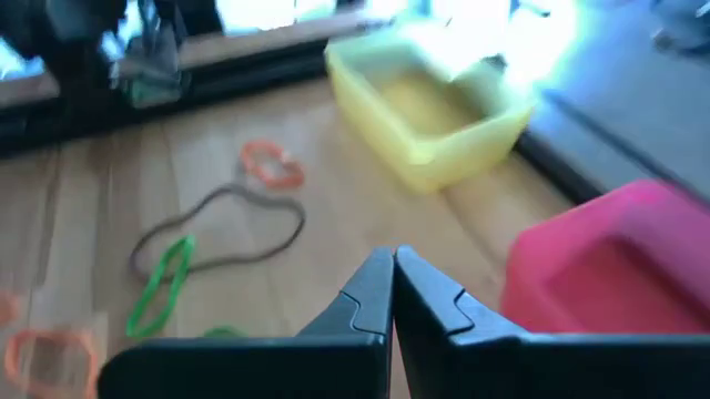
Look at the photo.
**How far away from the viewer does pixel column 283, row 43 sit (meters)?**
0.467 m.

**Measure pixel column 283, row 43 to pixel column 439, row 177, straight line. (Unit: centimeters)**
29.7 cm.

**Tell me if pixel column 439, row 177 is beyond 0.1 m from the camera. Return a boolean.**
True

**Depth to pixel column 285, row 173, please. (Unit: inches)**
13.2 in.

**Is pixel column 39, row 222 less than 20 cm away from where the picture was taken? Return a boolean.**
False

